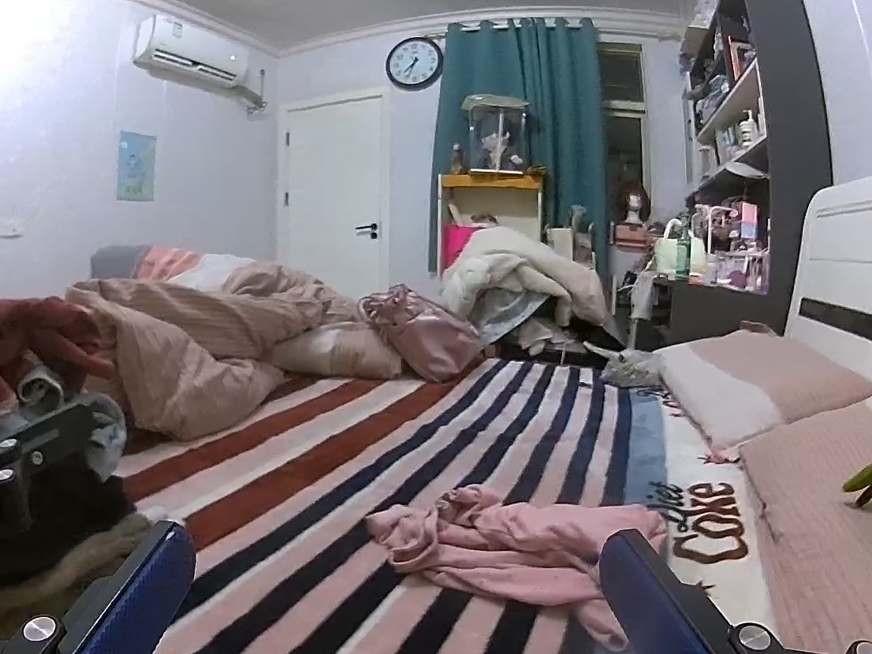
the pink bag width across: 6.1 inches
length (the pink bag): 10.7 inches
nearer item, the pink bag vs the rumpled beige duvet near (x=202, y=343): the rumpled beige duvet
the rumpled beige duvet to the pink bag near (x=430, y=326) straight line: 20.9 inches
